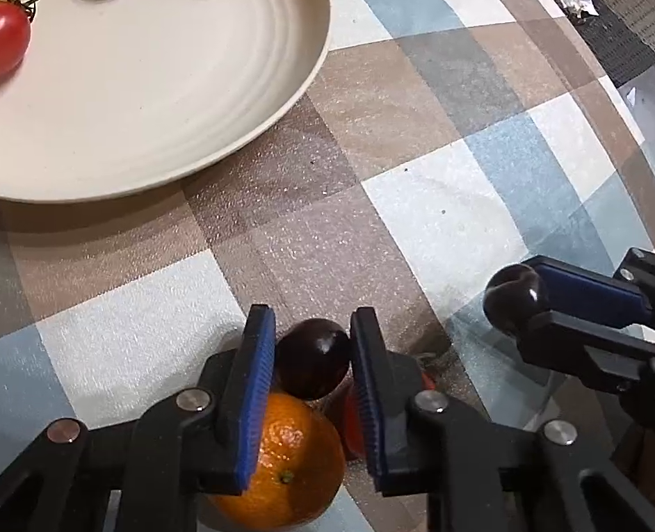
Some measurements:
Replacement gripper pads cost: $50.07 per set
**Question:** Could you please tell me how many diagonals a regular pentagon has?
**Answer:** A regular pentagon has five diagonals.

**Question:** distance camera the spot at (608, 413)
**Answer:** 215 millimeters.

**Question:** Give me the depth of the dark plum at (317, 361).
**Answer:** 130 millimeters.

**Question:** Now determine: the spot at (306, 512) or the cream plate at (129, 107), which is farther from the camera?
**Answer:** The cream plate at (129, 107).

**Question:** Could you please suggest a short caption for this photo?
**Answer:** Robot grippers handling fruit on a checked tablecloth

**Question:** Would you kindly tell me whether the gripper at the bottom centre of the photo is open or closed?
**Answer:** Its jaws are partly open, with a gap between them.

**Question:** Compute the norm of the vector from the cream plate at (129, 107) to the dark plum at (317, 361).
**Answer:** 127 millimeters.

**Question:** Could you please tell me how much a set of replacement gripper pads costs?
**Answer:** $50.07 per set

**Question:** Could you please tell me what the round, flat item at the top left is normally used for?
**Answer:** Serving food

